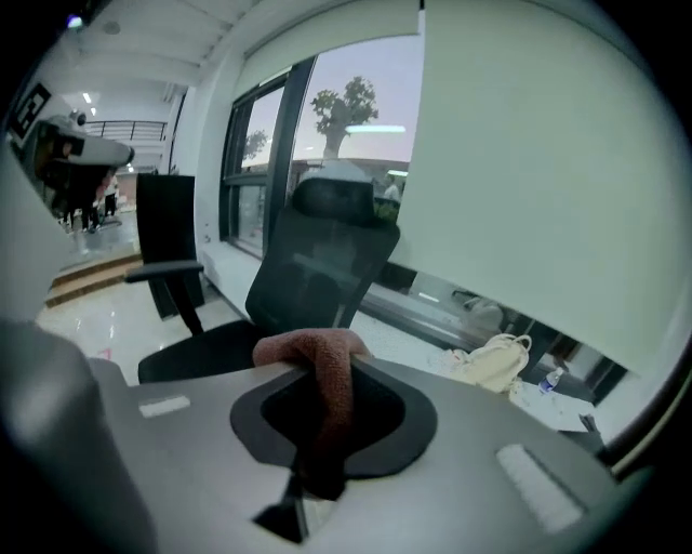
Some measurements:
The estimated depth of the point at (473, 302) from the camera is 83.7 cm.
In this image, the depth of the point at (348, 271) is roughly 55.8 cm.
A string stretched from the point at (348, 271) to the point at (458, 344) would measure 67.1 cm.
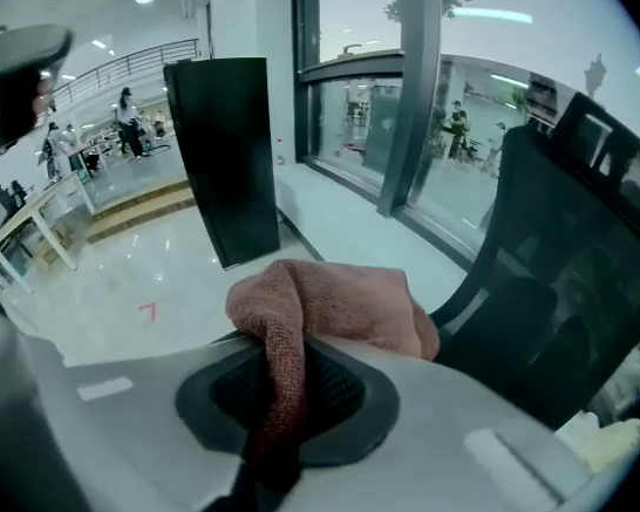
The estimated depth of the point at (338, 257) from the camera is 92.3 cm.
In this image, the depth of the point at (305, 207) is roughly 100.7 cm.
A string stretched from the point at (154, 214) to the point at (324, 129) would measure 181.4 cm.
